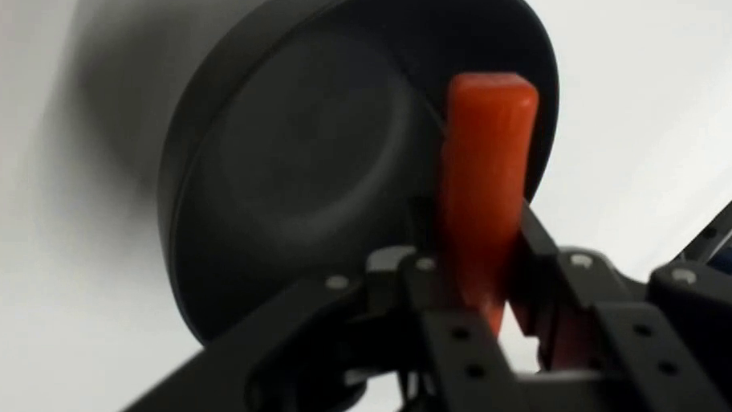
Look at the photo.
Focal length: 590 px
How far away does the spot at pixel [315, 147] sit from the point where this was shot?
27.1 cm

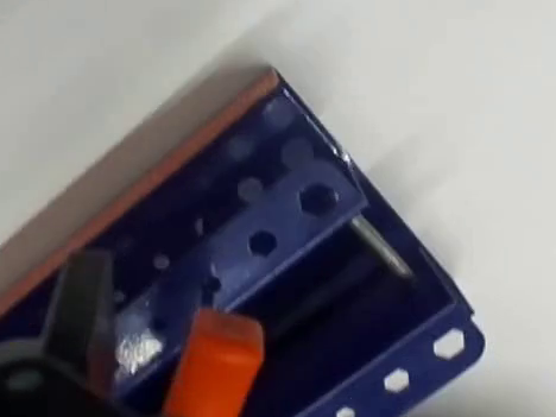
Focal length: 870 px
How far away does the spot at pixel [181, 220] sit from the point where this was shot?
28.9 cm

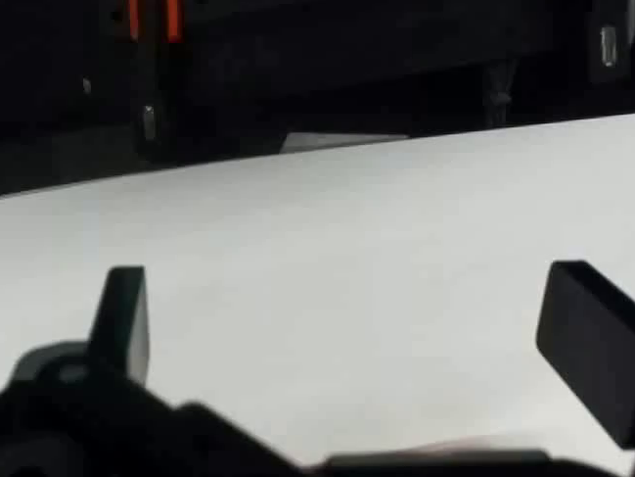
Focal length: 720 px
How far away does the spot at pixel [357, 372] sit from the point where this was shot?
31.9 cm

